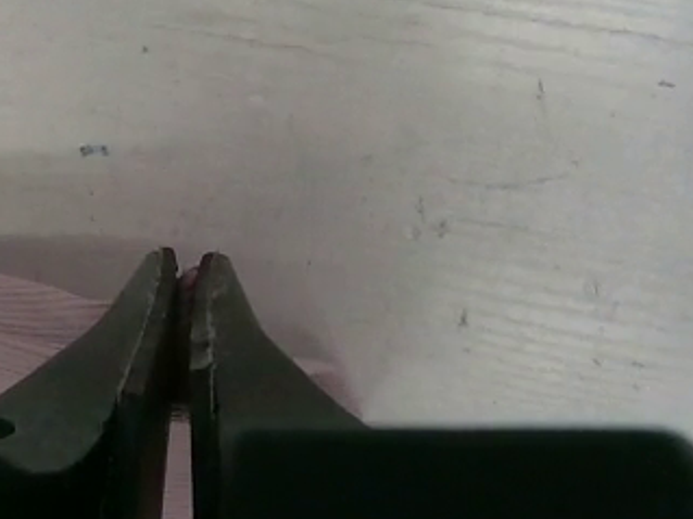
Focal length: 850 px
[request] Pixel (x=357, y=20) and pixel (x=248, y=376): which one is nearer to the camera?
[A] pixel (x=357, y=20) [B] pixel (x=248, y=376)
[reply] B
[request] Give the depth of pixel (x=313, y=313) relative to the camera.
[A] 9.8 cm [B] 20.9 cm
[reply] B
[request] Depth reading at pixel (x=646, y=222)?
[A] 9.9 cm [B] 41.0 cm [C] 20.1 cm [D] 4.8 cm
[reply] C
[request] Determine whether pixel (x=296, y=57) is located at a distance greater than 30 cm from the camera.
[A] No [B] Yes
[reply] A
